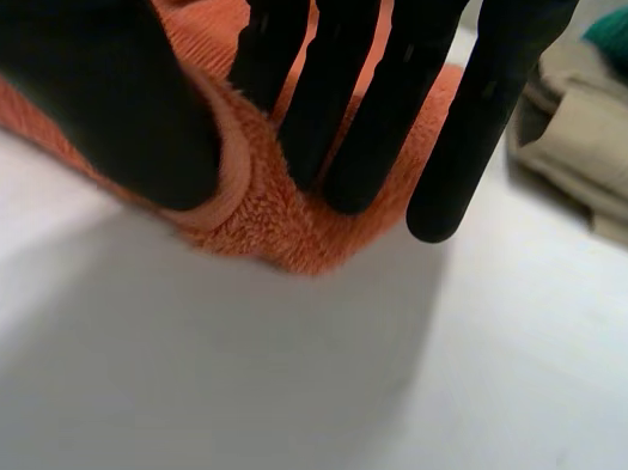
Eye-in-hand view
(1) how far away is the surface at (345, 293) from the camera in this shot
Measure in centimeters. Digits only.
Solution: 14.0
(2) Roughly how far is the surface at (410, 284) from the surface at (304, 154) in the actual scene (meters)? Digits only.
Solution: 0.055
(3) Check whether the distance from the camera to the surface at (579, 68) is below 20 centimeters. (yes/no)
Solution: no
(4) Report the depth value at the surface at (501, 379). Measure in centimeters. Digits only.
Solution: 14.6
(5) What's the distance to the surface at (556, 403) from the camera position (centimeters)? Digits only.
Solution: 14.9
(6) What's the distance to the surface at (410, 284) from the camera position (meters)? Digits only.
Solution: 0.152
